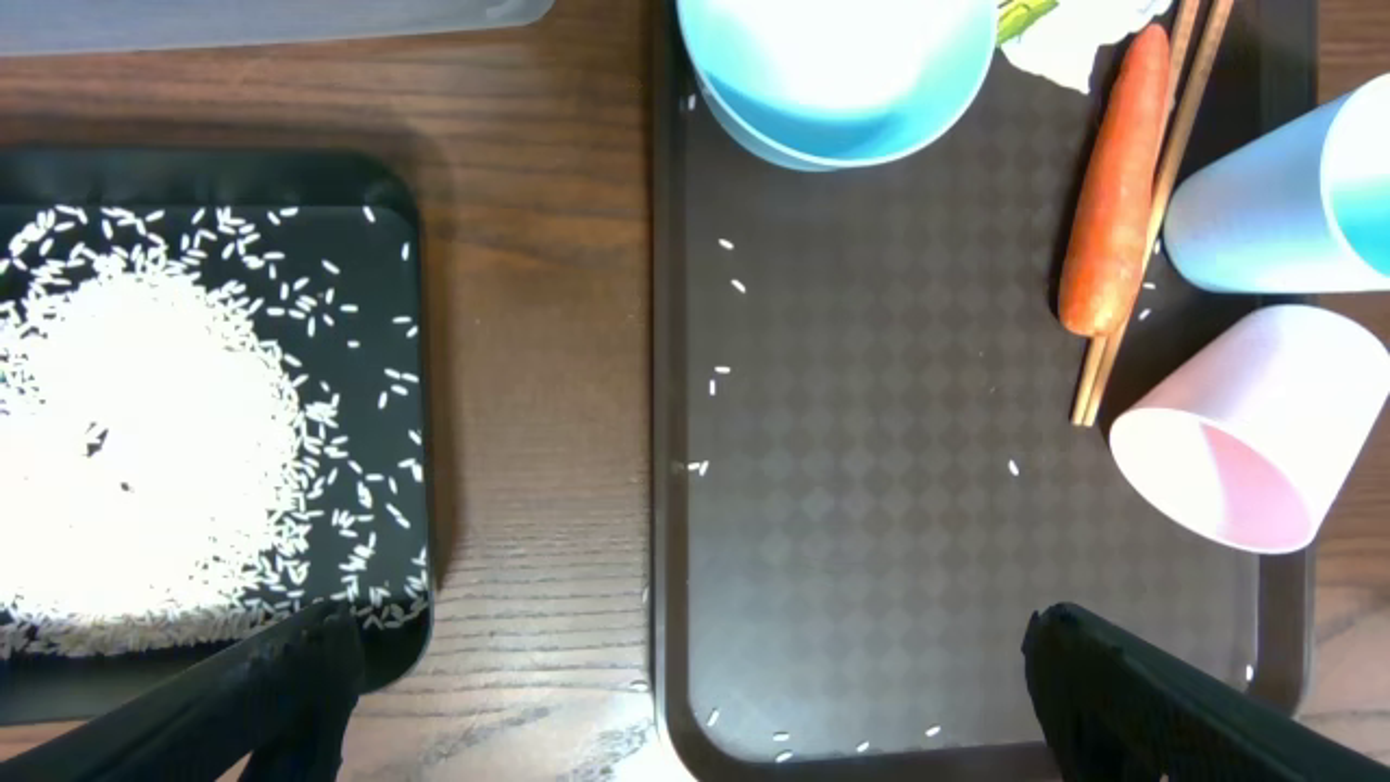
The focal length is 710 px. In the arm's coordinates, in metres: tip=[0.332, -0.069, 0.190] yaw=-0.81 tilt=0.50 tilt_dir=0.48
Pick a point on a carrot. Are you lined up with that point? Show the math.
Carrot: at (1102, 270)
Spot straight below the gripper: (624, 484)
Offset right in the picture ≈ 0.192 m
Offset up in the picture ≈ 0.090 m
Picture right, in the arm's axes = (cos(yaw), sin(yaw)) = (cos(-0.81), sin(-0.81)) = (0.689, -0.724)
Picture up, in the arm's axes = (-sin(yaw), cos(yaw)) = (0.724, 0.689)
Move = offset right × picture right + offset up × picture up = 0.192 × (0.689, -0.724) + 0.090 × (0.724, 0.689) = (0.197, -0.077) m
Target = tip + move = (0.332, -0.069) + (0.197, -0.077) = (0.529, -0.146) m
Length of the move = √(0.197² + (-0.077)²) = 0.212 m
Lined up (within 0.02 m)? 0.212 ≥ 0.02, so no
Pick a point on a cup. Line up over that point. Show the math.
Cup: at (1189, 457)
Spot straight below the gripper: (624, 484)
Offset right in the picture ≈ 0.249 m
Offset up in the picture ≈ 0.013 m
Picture right, in the arm's axes = (cos(yaw), sin(yaw)) = (cos(-0.81), sin(-0.81)) = (0.689, -0.724)
Picture up, in the arm's axes = (-sin(yaw), cos(yaw)) = (0.724, 0.689)
Move = offset right × picture right + offset up × picture up = 0.249 × (0.689, -0.724) + 0.013 × (0.724, 0.689) = (0.181, -0.171) m
Target = tip + move = (0.332, -0.069) + (0.181, -0.171) = (0.513, -0.240) m
Length of the move = √(0.181² + (-0.171)²) = 0.249 m
Lined up already (within 0.02 m)? 0.249 ≥ 0.02, so no
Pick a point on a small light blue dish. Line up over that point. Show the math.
Small light blue dish: at (841, 79)
Spot straight below the gripper: (624, 484)
Offset right in the picture ≈ 0.086 m
Offset up in the picture ≈ 0.170 m
Picture right, in the arm's axes = (cos(yaw), sin(yaw)) = (cos(-0.81), sin(-0.81)) = (0.689, -0.724)
Picture up, in the arm's axes = (-sin(yaw), cos(yaw)) = (0.724, 0.689)
Move = offset right × picture right + offset up × picture up = 0.086 × (0.689, -0.724) + 0.170 × (0.724, 0.689) = (0.182, 0.055) m
Target = tip + move = (0.332, -0.069) + (0.182, 0.055) = (0.514, -0.014) m
Length of the move = √(0.182² + 0.055²) = 0.190 m
Lined up already (within 0.02 m)? 0.190 ≥ 0.02, so no
